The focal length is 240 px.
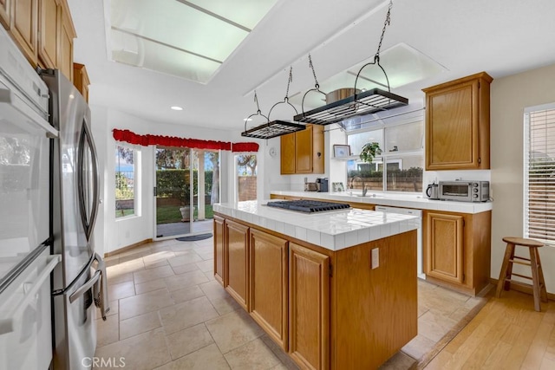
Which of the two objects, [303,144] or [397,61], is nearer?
[397,61]

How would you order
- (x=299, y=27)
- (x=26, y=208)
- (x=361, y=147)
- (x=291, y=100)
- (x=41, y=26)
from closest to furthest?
(x=26, y=208) < (x=41, y=26) < (x=299, y=27) < (x=291, y=100) < (x=361, y=147)

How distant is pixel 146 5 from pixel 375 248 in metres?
2.24

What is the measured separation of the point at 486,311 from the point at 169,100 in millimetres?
4476

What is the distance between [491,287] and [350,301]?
8.22 ft

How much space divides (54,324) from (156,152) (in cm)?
419

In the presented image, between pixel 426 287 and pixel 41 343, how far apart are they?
10.6 feet

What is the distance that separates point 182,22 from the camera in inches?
76.0

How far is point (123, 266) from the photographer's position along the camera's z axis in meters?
3.45

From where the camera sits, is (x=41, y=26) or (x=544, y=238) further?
(x=544, y=238)

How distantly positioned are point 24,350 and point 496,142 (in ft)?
13.2

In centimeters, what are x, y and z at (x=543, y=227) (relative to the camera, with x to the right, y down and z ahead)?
(274, 44, 252)

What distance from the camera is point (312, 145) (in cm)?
479

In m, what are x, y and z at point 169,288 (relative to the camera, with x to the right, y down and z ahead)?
(-1.21, 1.17, 2.75)

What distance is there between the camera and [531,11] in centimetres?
168

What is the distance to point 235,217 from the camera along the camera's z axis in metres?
2.24

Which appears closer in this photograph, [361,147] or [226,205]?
[226,205]

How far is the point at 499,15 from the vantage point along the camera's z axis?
1.72 metres

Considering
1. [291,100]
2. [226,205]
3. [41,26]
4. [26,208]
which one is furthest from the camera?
[291,100]

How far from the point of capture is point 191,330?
2006 millimetres

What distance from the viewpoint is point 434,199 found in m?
3.05

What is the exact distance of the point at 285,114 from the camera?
179 inches

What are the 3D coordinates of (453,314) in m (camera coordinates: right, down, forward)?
(1.60, 1.18, 2.23)
